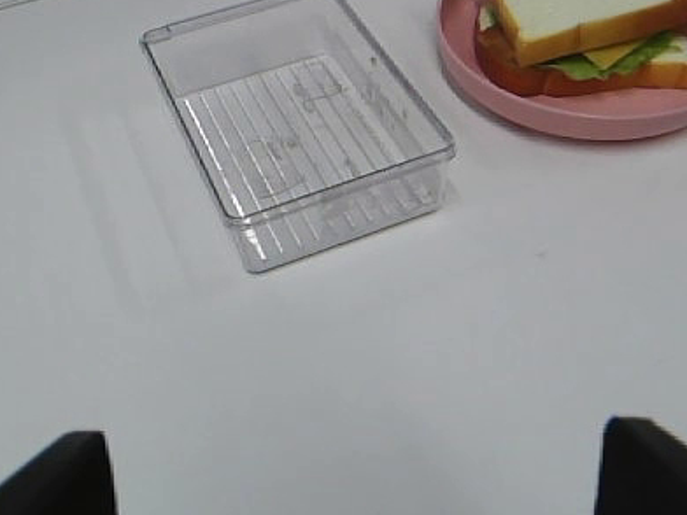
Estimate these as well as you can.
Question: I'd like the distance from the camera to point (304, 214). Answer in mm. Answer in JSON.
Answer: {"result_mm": 463}

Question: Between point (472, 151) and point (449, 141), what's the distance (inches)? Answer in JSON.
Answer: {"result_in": 2.8}

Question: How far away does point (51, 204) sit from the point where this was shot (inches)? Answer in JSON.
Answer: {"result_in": 20.6}

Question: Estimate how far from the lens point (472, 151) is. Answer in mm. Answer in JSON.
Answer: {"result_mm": 537}

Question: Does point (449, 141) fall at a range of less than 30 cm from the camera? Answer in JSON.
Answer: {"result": false}

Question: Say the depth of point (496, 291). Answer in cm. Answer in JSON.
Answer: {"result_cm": 46.2}

